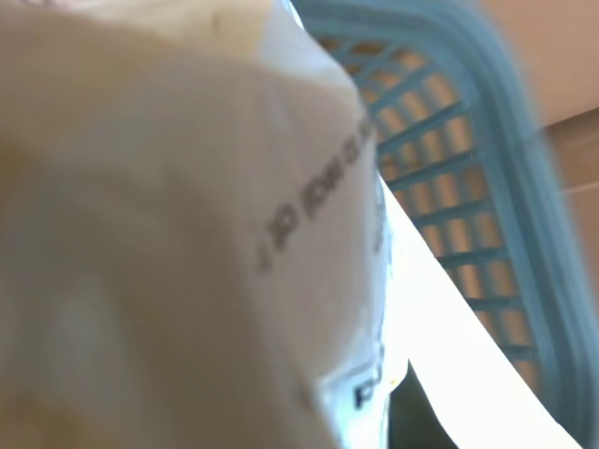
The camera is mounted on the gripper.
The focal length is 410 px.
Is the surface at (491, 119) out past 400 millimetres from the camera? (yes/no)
No

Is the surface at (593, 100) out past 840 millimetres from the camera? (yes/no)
No

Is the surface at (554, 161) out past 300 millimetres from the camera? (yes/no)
Yes

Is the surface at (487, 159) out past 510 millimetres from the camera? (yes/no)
No

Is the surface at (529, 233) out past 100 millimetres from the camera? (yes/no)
Yes

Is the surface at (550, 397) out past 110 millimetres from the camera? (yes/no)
Yes

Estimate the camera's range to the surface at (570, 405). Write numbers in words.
Two hundred thirty-five millimetres

